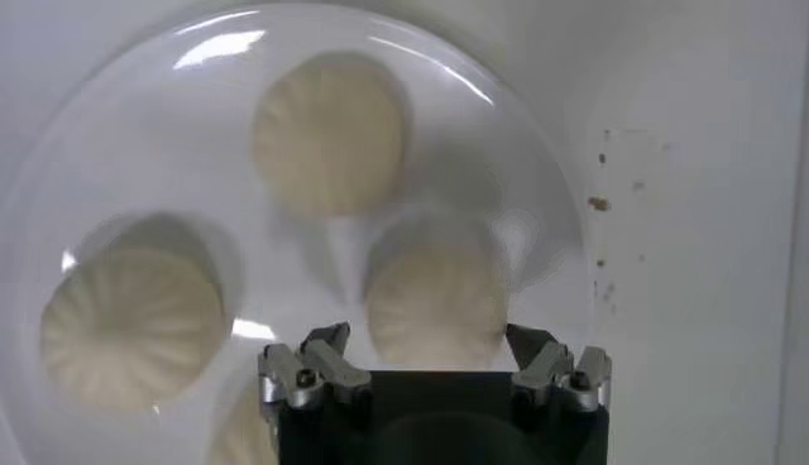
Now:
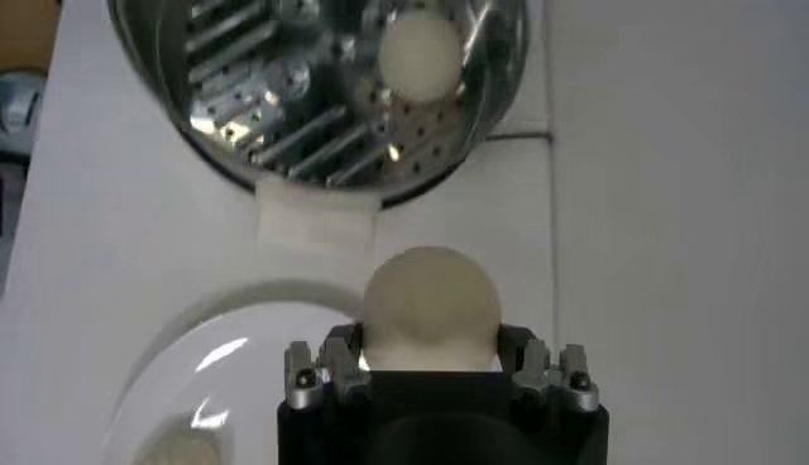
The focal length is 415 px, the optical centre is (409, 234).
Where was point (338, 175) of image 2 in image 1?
out of view
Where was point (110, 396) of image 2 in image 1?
[10, 181]
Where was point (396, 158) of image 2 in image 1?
out of view
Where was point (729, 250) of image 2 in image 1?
out of view
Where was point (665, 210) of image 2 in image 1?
out of view
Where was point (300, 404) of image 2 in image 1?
on the gripper
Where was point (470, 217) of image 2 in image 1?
out of view
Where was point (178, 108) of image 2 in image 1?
out of view
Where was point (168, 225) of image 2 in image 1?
out of view
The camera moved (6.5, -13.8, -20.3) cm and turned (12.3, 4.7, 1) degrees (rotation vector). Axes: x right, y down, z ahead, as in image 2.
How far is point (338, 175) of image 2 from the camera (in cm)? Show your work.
In image 1: out of view, so can't triangulate
Depth ≈ 34.5 cm
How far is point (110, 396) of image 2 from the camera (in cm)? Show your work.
In image 1: (10, 181)
Lens distortion: small
With the camera's turn undone = (10, 181) rotated by (-12.3, -4.7, -1) degrees = (-60, 278)
Parallax in x = -60 - 110 = -170 px
Pixels from centre = -60 - 409 = -469 px
Depth = (focal length · move right - pixels from centre · move ahead) / parallax = (415 · 6.5 - (-469) · (-20.3)) / (-170) = (2697.5 - 9520.7) / (-170) = -6823.2 / (-170) = 40.1 cm
